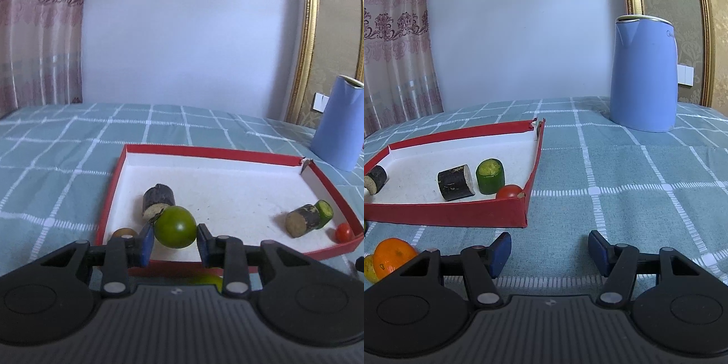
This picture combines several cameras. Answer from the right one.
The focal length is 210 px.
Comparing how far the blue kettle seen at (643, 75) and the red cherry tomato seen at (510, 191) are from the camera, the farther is the blue kettle.
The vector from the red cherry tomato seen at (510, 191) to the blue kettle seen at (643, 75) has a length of three hundred eleven millimetres.
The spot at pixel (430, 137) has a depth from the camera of three hundred thirty-two millimetres.
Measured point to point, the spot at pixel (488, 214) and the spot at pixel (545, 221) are fifty-one millimetres apart.
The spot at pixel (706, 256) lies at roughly one hundred twenty-eight millimetres from the camera.
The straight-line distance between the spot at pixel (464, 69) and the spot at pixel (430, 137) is one thousand seven millimetres.
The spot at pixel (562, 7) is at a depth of seven hundred fifty-four millimetres.
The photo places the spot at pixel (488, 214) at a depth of one hundred seventy-three millimetres.
